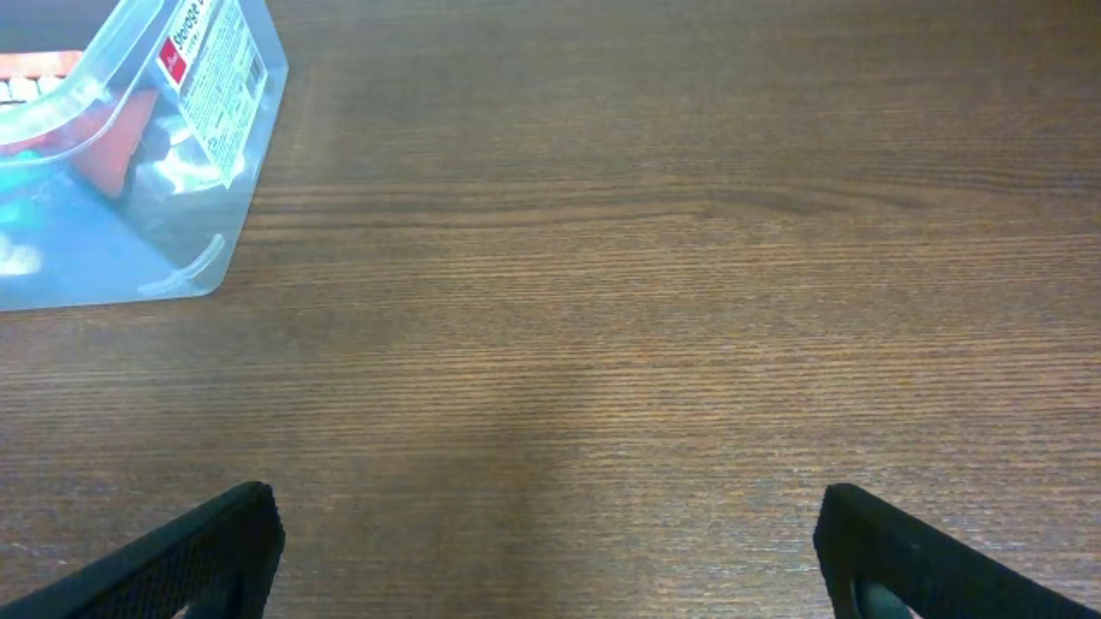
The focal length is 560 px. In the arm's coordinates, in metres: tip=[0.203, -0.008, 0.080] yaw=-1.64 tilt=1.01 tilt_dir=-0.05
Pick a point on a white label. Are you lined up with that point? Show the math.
White label: at (217, 69)
Spot straight below the gripper: (553, 586)
Offset right in the picture ≈ -0.142 m
Offset up in the picture ≈ 0.190 m
Picture right, in the arm's axes = (cos(yaw), sin(yaw)) = (cos(-1.64), sin(-1.64)) = (-0.069, -0.998)
Picture up, in the arm's axes = (-sin(yaw), cos(yaw)) = (0.998, -0.069)
Move = offset right × picture right + offset up × picture up = -0.142 × (-0.069, -0.998) + 0.190 × (0.998, -0.069) = (0.199, 0.129) m
New position = tip + move = (0.203, -0.008) + (0.199, 0.129) = (0.402, 0.121) m
Distance to move = √(0.199² + 0.129²) = 0.237 m
Lined up (within 0.02 m)? 0.237 ≥ 0.02, so no
